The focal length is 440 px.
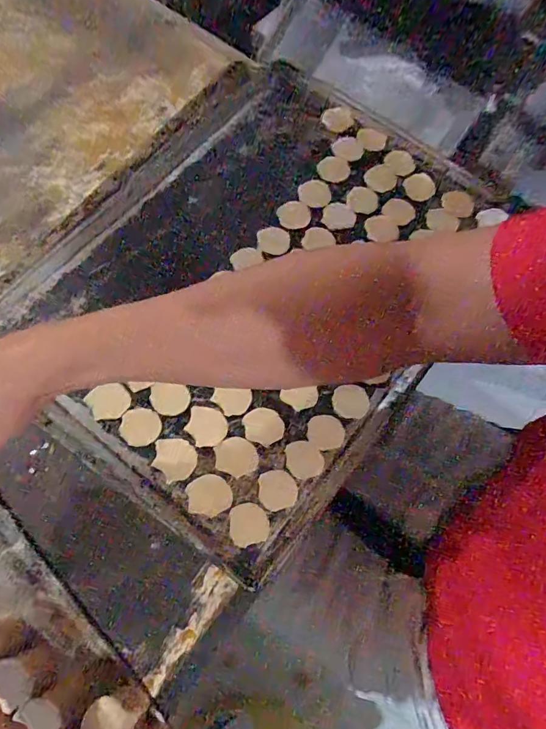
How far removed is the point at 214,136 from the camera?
1.705 feet

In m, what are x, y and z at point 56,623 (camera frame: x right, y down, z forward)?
(-0.167, 0.200, 0.311)

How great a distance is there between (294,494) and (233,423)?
0.077 meters

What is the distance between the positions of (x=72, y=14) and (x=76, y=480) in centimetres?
61.8

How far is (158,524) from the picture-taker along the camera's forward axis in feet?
1.089

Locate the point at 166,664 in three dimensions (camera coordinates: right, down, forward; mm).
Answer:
(-82, 230, 310)

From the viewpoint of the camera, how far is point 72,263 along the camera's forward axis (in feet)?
1.399

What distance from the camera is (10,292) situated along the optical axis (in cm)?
41.0

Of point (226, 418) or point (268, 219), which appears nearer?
point (226, 418)

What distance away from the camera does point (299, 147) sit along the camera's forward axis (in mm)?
504

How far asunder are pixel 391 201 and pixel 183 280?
235mm

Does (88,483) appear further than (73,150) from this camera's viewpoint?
No

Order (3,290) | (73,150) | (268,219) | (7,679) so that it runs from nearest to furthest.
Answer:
(7,679)
(3,290)
(268,219)
(73,150)

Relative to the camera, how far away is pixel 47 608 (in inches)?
12.47

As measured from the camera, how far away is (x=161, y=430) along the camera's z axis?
1.179 feet

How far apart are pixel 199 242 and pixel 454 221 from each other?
0.263 m

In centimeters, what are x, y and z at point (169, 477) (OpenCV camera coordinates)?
(-8.4, 9.2, 34.4)

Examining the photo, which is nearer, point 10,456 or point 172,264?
point 10,456

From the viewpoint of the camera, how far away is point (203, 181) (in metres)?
0.490

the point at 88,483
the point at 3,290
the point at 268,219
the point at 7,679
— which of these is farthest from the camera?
the point at 268,219

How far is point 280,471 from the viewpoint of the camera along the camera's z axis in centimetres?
35.3

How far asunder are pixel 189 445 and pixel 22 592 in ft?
0.580

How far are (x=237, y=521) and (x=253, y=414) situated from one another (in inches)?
3.49
